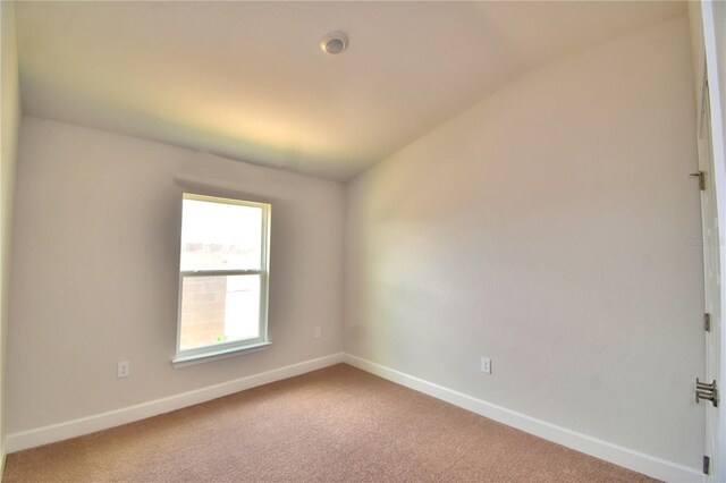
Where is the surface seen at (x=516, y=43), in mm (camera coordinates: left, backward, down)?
(-1026, -2209, -1321)

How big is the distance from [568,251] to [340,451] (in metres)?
2.06

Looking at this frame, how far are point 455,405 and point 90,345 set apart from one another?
9.43 feet

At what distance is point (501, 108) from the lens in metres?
2.68

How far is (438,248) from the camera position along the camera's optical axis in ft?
10.1

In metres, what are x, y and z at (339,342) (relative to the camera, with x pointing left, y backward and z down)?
(0.28, -4.02, 1.23)

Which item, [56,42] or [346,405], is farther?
[346,405]

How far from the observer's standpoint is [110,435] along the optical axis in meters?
2.32

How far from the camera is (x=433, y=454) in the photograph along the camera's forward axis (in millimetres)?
2166

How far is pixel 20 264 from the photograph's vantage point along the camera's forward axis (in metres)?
2.16

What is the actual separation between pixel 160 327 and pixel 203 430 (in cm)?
88

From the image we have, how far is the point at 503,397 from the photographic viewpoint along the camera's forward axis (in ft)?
8.48

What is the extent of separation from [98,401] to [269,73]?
2.62 meters

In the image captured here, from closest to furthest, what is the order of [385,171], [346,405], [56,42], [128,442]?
[56,42], [128,442], [346,405], [385,171]

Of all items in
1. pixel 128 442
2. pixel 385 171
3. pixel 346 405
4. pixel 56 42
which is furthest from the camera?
pixel 385 171

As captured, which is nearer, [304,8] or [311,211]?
[304,8]

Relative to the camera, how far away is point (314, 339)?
149 inches

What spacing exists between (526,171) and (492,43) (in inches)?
36.9

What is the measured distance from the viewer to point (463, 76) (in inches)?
96.8

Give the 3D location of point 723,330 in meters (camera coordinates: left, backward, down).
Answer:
(-0.68, -0.63, 0.17)

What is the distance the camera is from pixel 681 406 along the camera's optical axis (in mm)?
1865

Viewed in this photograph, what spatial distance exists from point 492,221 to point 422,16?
5.16 feet

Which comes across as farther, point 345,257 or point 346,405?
point 345,257
